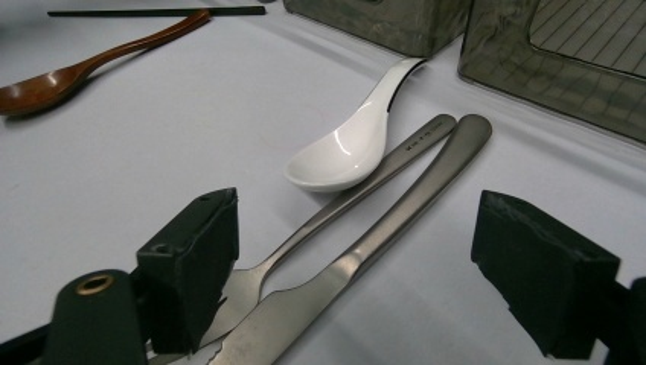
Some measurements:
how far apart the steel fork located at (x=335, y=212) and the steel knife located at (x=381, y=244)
approx. 2.6 centimeters

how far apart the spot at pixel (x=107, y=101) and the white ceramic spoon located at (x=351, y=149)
approx. 18.5 centimeters

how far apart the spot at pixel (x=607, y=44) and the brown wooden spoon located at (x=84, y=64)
approx. 35.9 centimeters

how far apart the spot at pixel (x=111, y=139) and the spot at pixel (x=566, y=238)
approx. 23.4 centimeters

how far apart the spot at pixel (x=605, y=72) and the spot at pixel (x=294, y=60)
approx. 17.8 centimeters

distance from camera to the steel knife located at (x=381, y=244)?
approx. 13.8 centimeters

